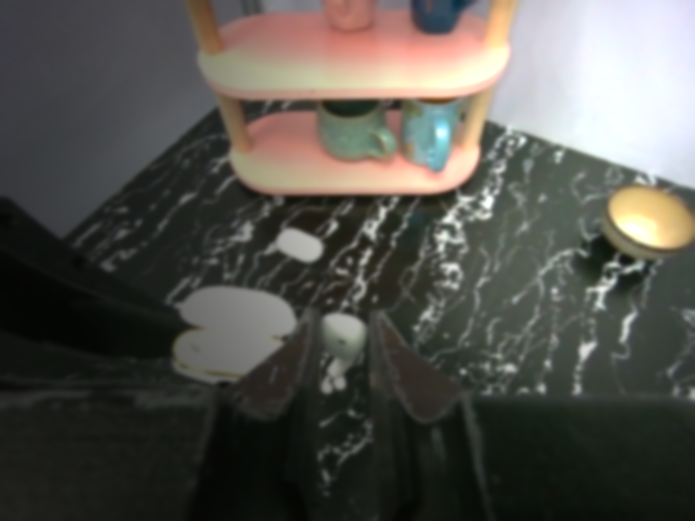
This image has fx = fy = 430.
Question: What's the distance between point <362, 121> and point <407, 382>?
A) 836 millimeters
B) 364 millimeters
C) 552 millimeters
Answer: C

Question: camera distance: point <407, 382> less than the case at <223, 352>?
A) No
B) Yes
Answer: B

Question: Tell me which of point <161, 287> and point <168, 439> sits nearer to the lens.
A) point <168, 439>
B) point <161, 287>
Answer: A

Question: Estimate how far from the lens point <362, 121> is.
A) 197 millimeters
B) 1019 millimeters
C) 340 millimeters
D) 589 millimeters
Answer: D

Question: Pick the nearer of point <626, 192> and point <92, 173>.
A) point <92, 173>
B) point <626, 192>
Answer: B

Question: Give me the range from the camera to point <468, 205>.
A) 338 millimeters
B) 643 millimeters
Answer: B

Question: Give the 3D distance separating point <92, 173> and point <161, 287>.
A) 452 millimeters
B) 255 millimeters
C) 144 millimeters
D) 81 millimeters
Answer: B

